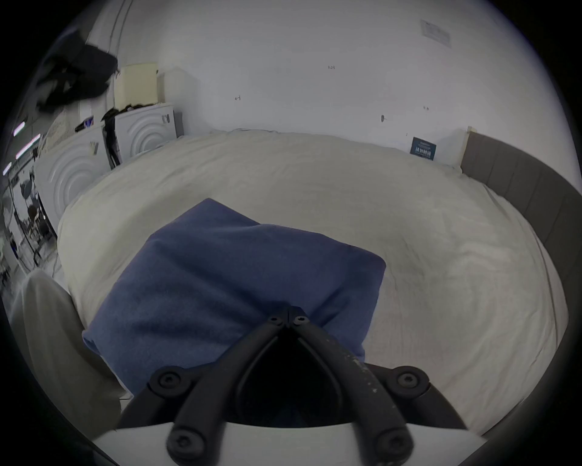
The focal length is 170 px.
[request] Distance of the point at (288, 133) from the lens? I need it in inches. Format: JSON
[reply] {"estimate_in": 33}
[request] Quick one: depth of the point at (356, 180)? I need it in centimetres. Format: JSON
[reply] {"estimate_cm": 32}
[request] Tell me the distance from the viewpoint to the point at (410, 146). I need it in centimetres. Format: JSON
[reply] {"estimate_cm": 83}
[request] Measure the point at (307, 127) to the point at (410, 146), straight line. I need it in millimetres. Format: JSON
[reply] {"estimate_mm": 677}
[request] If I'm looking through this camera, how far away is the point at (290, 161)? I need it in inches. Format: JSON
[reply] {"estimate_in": 16}
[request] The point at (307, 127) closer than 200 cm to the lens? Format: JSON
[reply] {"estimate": true}
